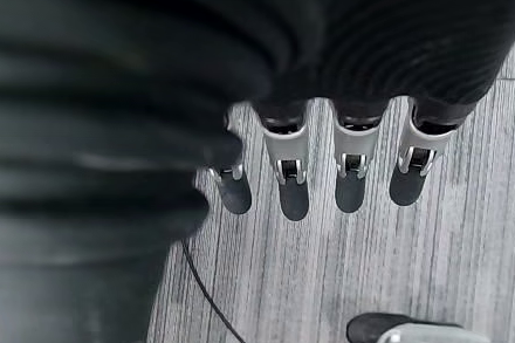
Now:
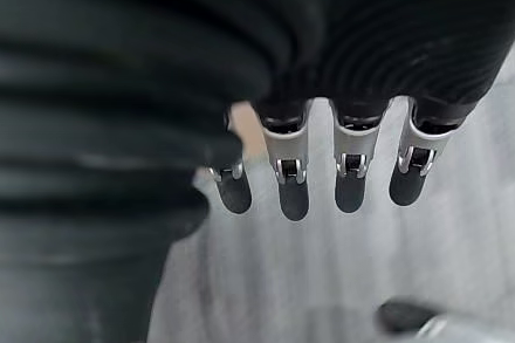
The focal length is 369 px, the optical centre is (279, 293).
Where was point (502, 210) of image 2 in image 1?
[437, 213]
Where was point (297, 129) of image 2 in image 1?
on the gripper
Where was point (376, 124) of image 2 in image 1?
on the gripper
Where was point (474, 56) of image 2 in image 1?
on the gripper
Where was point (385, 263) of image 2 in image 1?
[316, 242]
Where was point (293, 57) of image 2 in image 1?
on the gripper
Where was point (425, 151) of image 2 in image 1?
on the gripper
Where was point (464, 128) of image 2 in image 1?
hidden
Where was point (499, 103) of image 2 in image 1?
hidden
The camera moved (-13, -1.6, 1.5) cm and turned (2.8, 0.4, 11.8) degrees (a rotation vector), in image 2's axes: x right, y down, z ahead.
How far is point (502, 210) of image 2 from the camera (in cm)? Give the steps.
Match in image 1: (437, 213)
Lens distortion: small
Corrected for the turn = (437, 213) rotated by (-2.8, -0.4, -11.8) degrees = (415, 202)
Parallax in x = 415 - 502 = -87 px
Pixels from centre = 415 - 279 = 136 px
Depth = (focal length * move right - pixels from centre * move ahead) / parallax = (369 * (-13) - 136 * 1.5) / (-87) = (-4797 - 204) / (-87) = -5001 / (-87) = 57.5 cm
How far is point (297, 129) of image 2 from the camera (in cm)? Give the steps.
Match in image 1: it moves with the camera, so can't triangulate
Depth by eye ~ 14.0 cm
